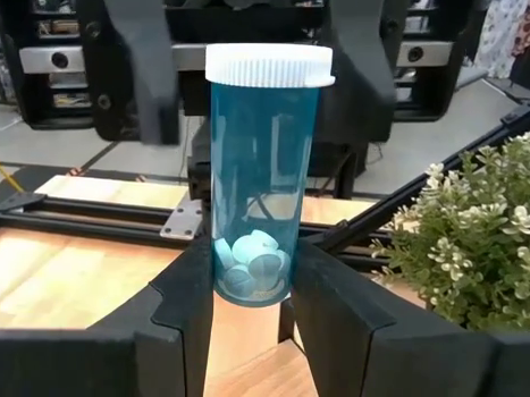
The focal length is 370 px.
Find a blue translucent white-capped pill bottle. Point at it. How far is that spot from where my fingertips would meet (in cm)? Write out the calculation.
Where the fingertips would meet: pixel (249, 260), depth ≈ 11.0 cm
Blue translucent white-capped pill bottle: pixel (254, 183), depth ≈ 8.7 cm
Ahead = object depth - fingertip depth = 8.7 - 11.0 = -2.3 cm
Right of the fingertips ≈ -0.1 cm
Down from the fingertips ≈ -2.2 cm
Total distance = √(ahead² + right² + down²) = √((-2.3)² + (-0.1)² + (-2.2)²) = 3.2 cm
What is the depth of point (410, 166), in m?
2.537
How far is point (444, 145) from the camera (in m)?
2.818
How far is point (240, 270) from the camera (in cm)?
9.5
